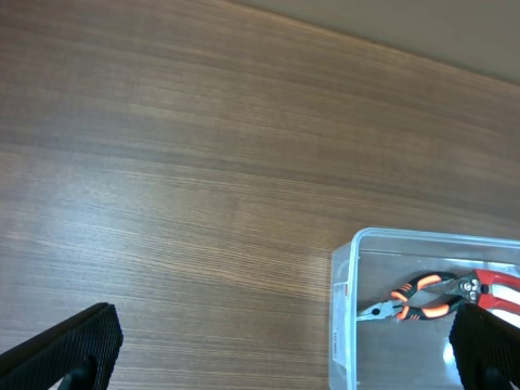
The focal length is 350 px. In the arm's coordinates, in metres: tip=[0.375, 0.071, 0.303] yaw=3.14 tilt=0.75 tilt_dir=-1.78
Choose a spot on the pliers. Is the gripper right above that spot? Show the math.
Pliers: pixel (437, 311)
Going straight down, the gripper lands at: (235, 299)
Gap right in the picture: about 0.242 m
Gap up in the picture: about -0.013 m
Picture right, in the arm's axes = (cos(yaw), sin(yaw)) = (cos(3.14), sin(3.14)) = (-1.000, 0.002)
Picture up, in the arm's axes = (-sin(yaw), cos(yaw)) = (-0.002, -1.000)
Move = gap right * picture right + gap up * picture up = 0.242 * (-1.000, 0.002) + (-0.013) * (-0.002, -1.000) = (-0.242, 0.013) m
Target = tip + move = (0.375, 0.071) + (-0.242, 0.013) = (0.133, 0.084) m
Distance to move = sqrt((-0.242)^2 + 0.013^2) = 0.242 m
Lined up (within 0.02 m)? 0.242 >= 0.02, so no
